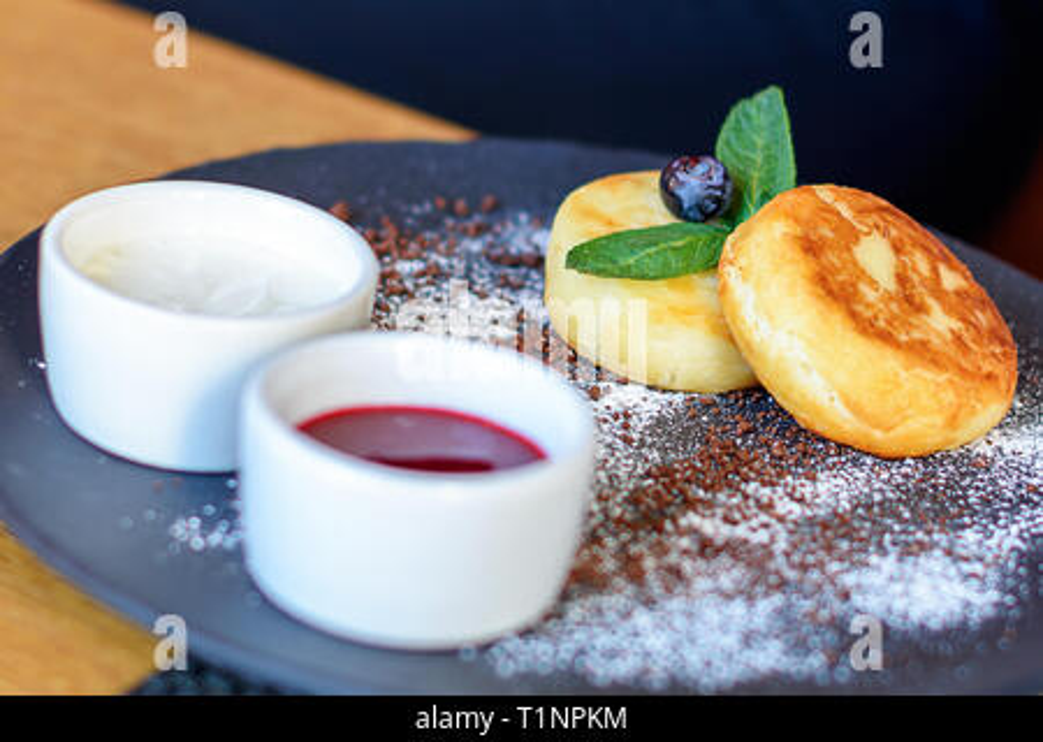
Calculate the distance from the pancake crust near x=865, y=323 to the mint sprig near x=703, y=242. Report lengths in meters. 0.047 m.
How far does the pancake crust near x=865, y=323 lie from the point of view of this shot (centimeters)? 39.5 cm.
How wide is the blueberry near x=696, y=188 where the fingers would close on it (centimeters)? 1.5 cm.
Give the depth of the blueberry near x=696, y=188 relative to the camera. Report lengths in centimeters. 43.9 cm.
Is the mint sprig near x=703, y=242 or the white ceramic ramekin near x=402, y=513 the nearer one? The white ceramic ramekin.
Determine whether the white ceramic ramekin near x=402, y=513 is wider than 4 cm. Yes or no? Yes.
